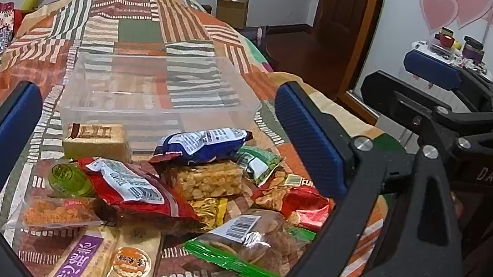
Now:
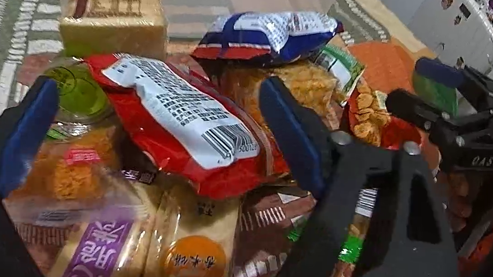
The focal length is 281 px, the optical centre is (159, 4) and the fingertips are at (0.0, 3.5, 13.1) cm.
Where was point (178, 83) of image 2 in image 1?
[125, 170]
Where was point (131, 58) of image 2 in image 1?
[102, 159]
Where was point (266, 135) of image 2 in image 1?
[175, 198]
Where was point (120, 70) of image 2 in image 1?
[95, 164]
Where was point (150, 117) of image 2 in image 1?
[106, 183]
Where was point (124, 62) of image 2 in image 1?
[97, 160]
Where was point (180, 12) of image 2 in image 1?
[145, 135]
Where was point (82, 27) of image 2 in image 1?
[75, 143]
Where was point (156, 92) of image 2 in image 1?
[110, 172]
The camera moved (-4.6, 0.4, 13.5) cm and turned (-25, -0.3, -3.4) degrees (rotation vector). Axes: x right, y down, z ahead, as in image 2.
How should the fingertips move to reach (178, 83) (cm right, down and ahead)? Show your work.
In image 1: (125, 170)
Lens distortion: too large to triangulate
Estimated depth: about 13.4 cm
Right of the camera = (x - centre x) * depth / focal length = (178 - 159) * 13.4 / 281 = 0.9 cm
Down from the camera = (y - centre y) * depth / focal length = (83 - 4) * 13.4 / 281 = 3.8 cm
From the fingertips = (right, down, depth) - fingertips = (0.9, 3.8, 13.4) - (0.0, 3.5, 13.1) = (0.9, 0.3, 0.3) cm
Between the fingers? yes
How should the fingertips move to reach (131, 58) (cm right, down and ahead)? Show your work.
In image 1: (102, 159)
Lens distortion: too large to triangulate
Estimated depth: about 15.0 cm
Right of the camera = (x - centre x) * depth / focal length = (131 - 159) * 15.0 / 281 = -1.5 cm
Down from the camera = (y - centre y) * depth / focal length = (58 - 4) * 15.0 / 281 = 2.9 cm
From the fingertips = (right, down, depth) - fingertips = (-1.5, 2.9, 15.0) - (0.0, 3.5, 13.1) = (-1.5, -0.6, 1.9) cm
Between the fingers? no
